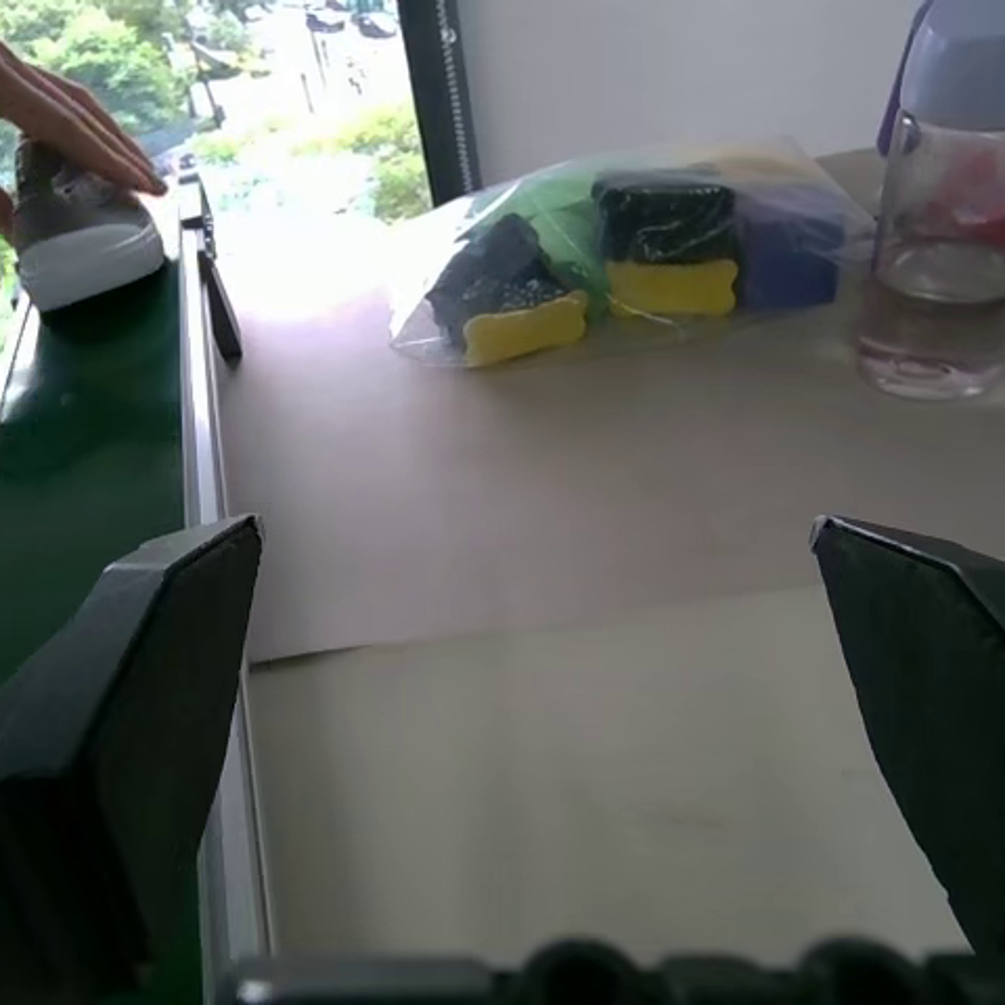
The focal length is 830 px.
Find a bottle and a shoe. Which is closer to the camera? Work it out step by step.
Bottle: pixel (1001, 72), depth ~ 25.8 cm
Shoe: pixel (84, 239), depth ~ 35.7 cm
Comparison: 25.8 < 35.7
Closer to the camera: bottle
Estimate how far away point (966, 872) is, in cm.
7.3
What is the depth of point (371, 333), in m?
0.487
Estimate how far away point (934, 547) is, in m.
0.084
